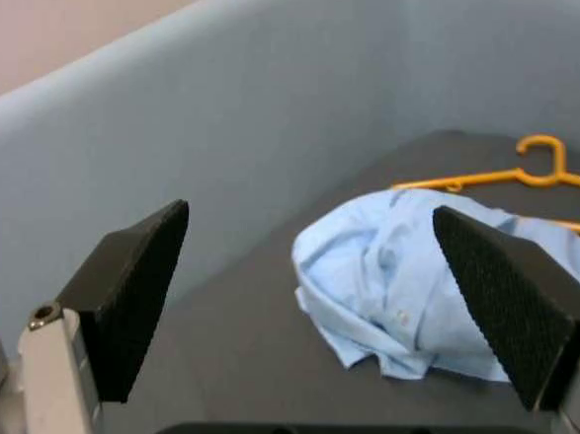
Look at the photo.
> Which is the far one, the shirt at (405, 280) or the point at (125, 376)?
The shirt at (405, 280)
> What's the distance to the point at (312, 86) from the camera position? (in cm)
67.4 cm
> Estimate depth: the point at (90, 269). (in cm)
8.5 cm
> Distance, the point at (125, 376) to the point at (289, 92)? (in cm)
61.7 cm
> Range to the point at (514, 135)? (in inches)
24.5 in
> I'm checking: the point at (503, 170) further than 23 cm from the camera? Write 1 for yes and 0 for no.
1
